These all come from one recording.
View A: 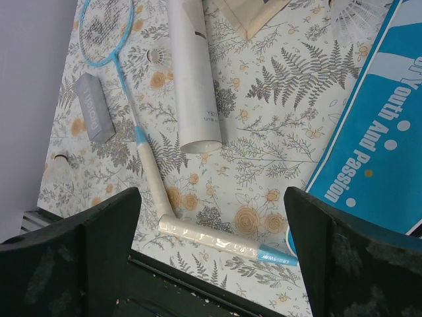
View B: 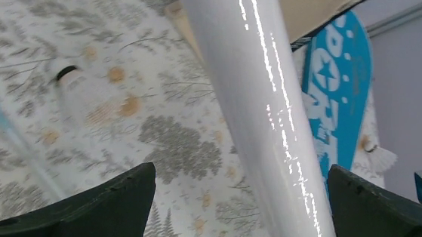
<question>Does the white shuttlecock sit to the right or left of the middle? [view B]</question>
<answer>Left</answer>
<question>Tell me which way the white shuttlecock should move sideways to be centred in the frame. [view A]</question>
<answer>Left</answer>
